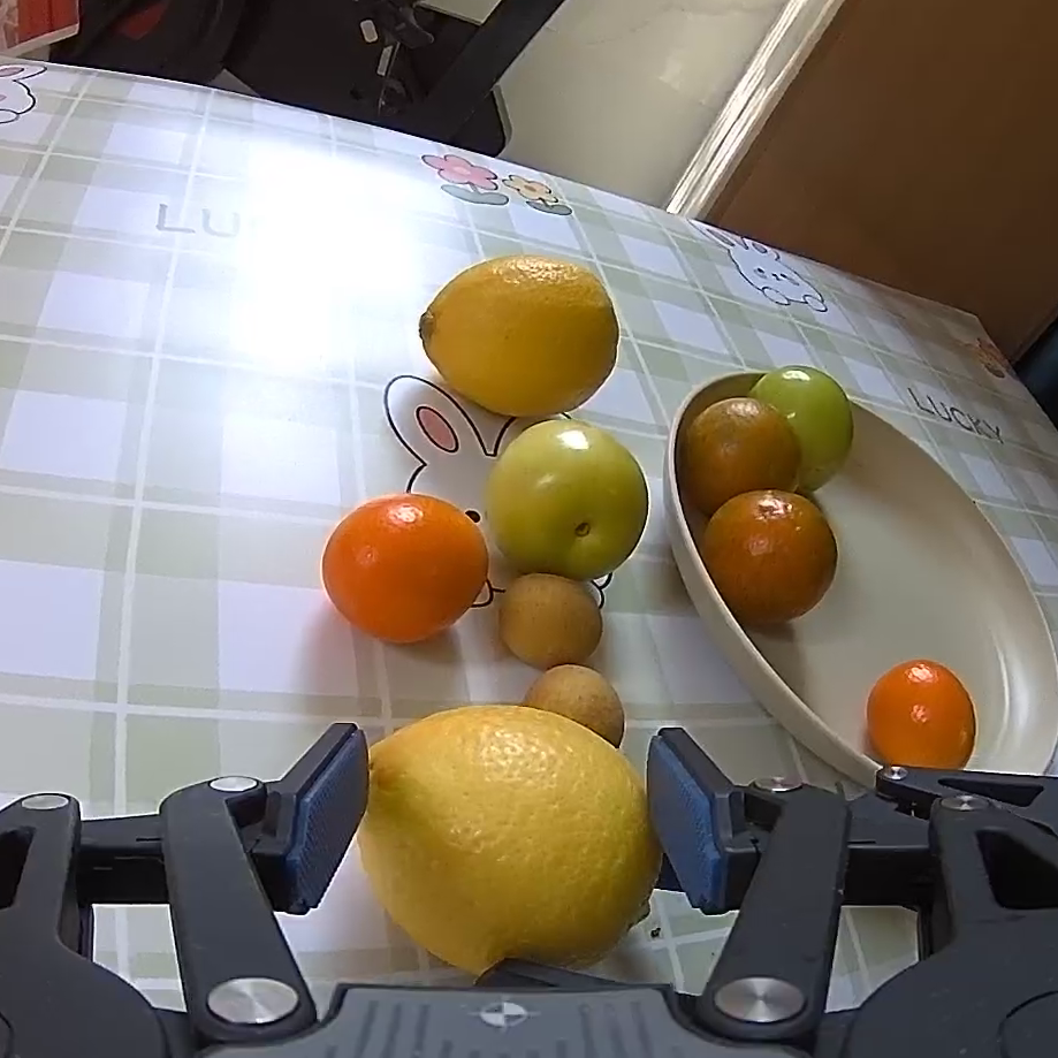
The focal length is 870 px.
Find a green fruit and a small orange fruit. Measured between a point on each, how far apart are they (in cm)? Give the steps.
Green fruit: pixel (566, 499), depth ≈ 22.7 cm
Small orange fruit: pixel (921, 714), depth ≈ 24.2 cm
Difference in the image plane ≈ 13.0 cm
Depth difference = 24.2 - 22.7 = 1.5 cm
Distance = √(difference in the image plane² + depth difference²) = √(13.0² + 1.5²) = 13.1 cm
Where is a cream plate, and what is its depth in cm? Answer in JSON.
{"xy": [961, 596], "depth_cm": 33.3}
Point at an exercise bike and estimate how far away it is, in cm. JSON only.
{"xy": [479, 74], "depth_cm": 91.9}
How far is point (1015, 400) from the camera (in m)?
0.55
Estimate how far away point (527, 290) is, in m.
0.26
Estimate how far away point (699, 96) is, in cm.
112.0
